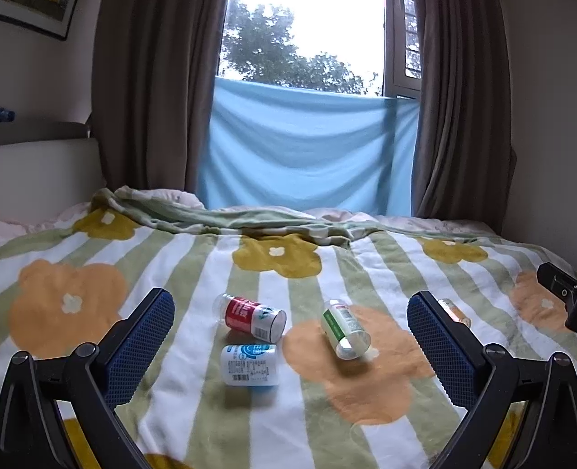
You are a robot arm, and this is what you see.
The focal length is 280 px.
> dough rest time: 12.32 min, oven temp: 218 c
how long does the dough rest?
the dough rests for 12.32 minutes.
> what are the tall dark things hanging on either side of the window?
curtains
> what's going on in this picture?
a gripper is held over a bed with a striped, flowery blanket and a few small labelled cylinders on it, with a window behind.
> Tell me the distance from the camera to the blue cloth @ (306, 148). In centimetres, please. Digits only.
125.5
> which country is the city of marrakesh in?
marrakesh is in morocco.
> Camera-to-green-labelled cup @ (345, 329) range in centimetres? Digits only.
40.4
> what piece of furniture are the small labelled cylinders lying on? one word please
bed
